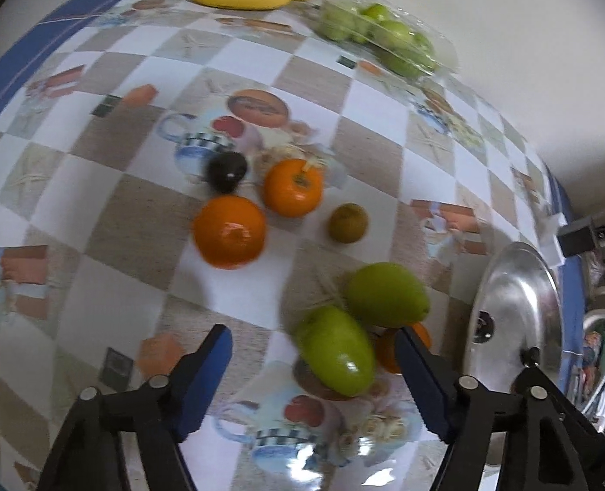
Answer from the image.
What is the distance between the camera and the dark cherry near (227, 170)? Maybe 15.1 centimeters.
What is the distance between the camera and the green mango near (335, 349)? Maybe 12.6 centimeters.
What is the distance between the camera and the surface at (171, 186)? Maybe 15.8 centimeters.
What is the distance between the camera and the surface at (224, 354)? Maybe 9.3 centimeters.
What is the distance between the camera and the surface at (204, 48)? Maybe 19.9 centimeters.
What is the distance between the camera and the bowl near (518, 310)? Maybe 22.2 centimeters.
